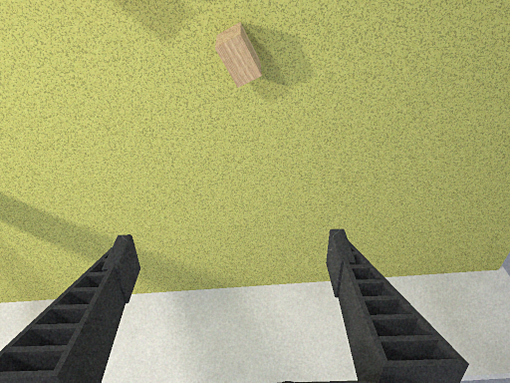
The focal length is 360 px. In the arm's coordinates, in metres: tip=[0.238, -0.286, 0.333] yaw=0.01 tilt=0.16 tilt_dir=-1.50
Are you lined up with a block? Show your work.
Block: pixel (238, 55)
Where the gripper would land: (237, 23)
Error right in the picture ~ 0.001 m
Error up in the picture ~ -0.019 m
Picture right, in the arm's axes = (cos(yaw), sin(yaw)) = (cos(0.01), sin(0.01)) = (1.000, 0.010)
Picture up, in the arm's axes = (-sin(yaw), cos(yaw)) = (-0.010, 1.000)
Move = error right * picture right + error up * picture up = 0.001 * (1.000, 0.010) + (-0.019) * (-0.010, 1.000) = (0.001, -0.019) m
Target = tip + move = (0.238, -0.286) + (0.001, -0.019) = (0.239, -0.305) m
Distance to move = sqrt(0.001**2 + (-0.019)**2) = 0.019 m
Lined up (within 0.02 m)? 0.019 < 0.02, so yes
